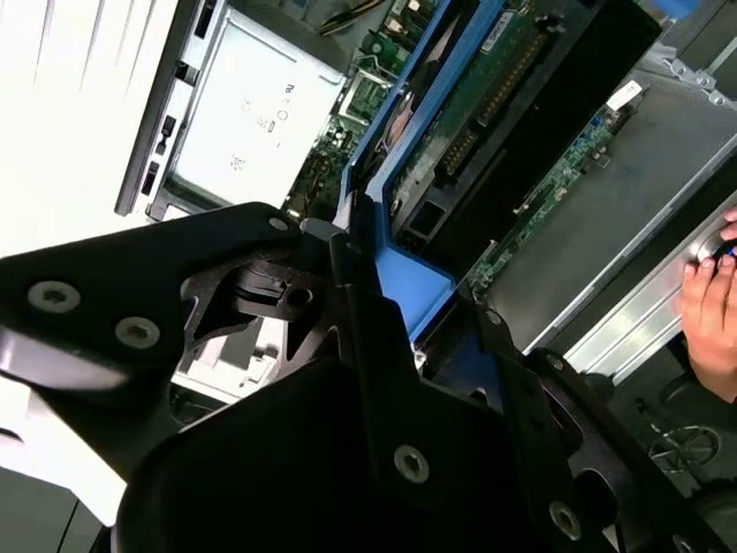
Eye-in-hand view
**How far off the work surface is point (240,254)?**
It's 37.9cm up.

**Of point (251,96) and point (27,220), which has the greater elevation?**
Point (251,96) is higher.

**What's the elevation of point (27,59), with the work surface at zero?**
It's 0.0cm up.

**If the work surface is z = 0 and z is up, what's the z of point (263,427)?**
Its height is 41.6cm.

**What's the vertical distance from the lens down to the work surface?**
It's 46.2cm up.

